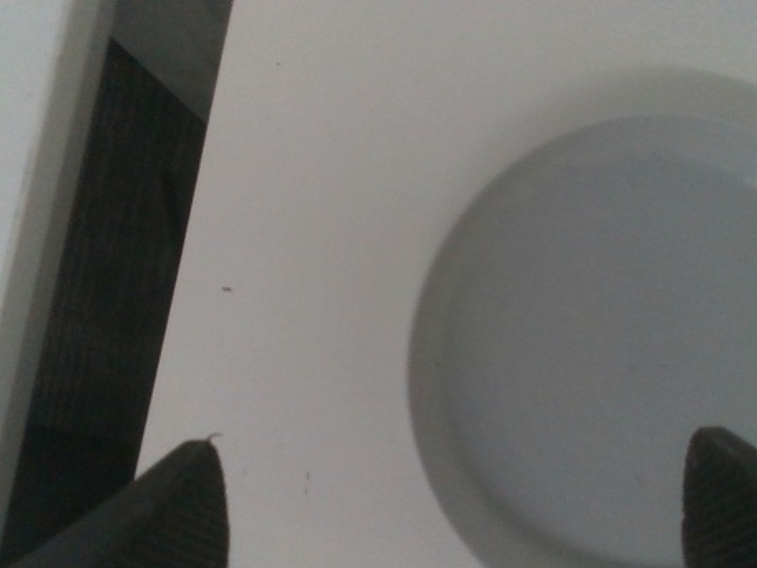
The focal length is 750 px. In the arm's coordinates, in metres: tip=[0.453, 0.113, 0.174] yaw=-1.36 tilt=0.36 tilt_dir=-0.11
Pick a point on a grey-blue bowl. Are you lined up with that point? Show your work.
Grey-blue bowl: pixel (661, 339)
Where the gripper would land: (394, 361)
Gap right in the image: about 0.103 m
Gap up in the image: about 0.003 m
Image right, in the arm's axes = (cos(yaw), sin(yaw)) = (cos(-1.36), sin(-1.36)) = (0.209, -0.978)
Image up, in the arm's axes = (-sin(yaw), cos(yaw)) = (0.978, 0.209)
Move = gap right * image right + gap up * image up = 0.103 * (0.209, -0.978) + 0.003 * (0.978, 0.209) = (0.024, -0.100) m
New position = tip + move = (0.453, 0.113) + (0.024, -0.100) = (0.477, 0.013) m
Length of the move = sqrt(0.024^2 + (-0.100)^2) = 0.103 m
Lined up (within 0.02 m)? 0.103 >= 0.02, so no
